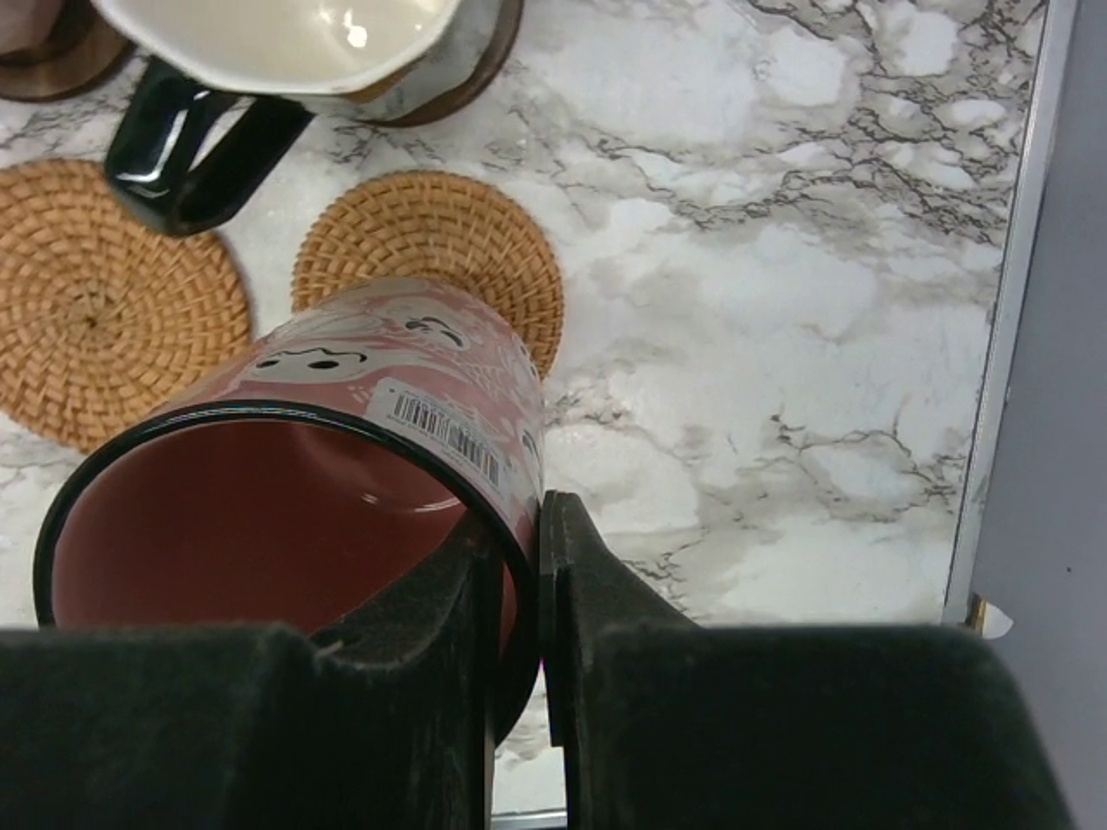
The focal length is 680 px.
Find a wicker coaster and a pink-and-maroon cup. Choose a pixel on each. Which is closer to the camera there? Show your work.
Wicker coaster: pixel (436, 225), depth ≈ 24.3 cm
Pink-and-maroon cup: pixel (298, 479), depth ≈ 18.4 cm
Comparison: 18.4 < 24.3
Closer: pink-and-maroon cup
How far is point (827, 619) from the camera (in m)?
0.314
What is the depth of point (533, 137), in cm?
24.1
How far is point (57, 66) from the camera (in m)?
0.218
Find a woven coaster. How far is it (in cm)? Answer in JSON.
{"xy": [121, 312], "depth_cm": 24.5}
